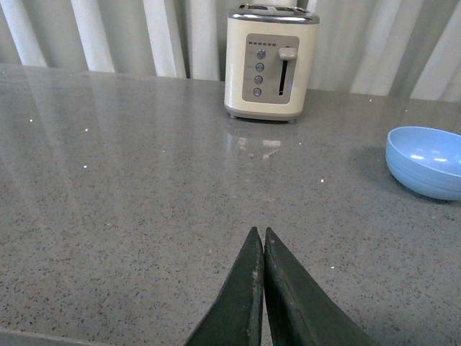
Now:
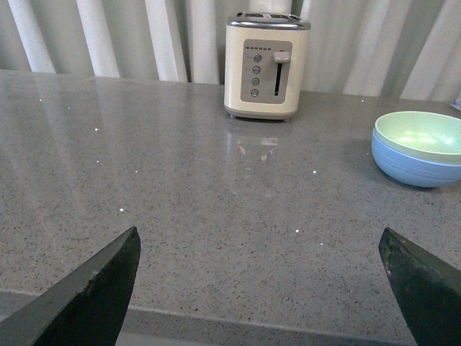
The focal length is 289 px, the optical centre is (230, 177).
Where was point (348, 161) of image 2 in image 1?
[358, 169]
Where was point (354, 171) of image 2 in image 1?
[365, 180]
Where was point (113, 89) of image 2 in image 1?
[107, 84]
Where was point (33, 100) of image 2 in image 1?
[21, 96]
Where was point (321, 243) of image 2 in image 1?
[332, 266]
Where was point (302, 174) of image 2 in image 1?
[309, 183]
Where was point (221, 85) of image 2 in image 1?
[221, 82]
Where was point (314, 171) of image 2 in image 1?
[321, 180]
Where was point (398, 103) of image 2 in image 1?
[409, 103]
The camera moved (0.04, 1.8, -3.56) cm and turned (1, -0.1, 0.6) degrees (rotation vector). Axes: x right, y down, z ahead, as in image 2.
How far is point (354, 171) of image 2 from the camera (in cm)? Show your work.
In image 1: (365, 180)
Lens distortion: small
Corrected for the turn = (365, 180) rotated by (-1, 0.1, -0.6) degrees = (366, 184)
Disparity in y = 184 − 171 = 13 px
Pixels from centre = 184 − 177 = 7 px
Depth = (focal length × move down − pixels from centre × move ahead) / disparity = (289 × 1.8 − 7 × (-3.56)) / 13 = (520.2 − (-24.92)) / 13 = 545.12 / 13 = 41.9 cm
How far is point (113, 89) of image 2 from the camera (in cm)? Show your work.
In image 1: (107, 84)
Lens distortion: small
Corrected for the turn = (107, 84) rotated by (-1, 0.1, -0.6) degrees = (107, 91)
Disparity in x = 107 − 113 = -6 px, too small to triangulate
Depth by eye ≈ 75.4 cm
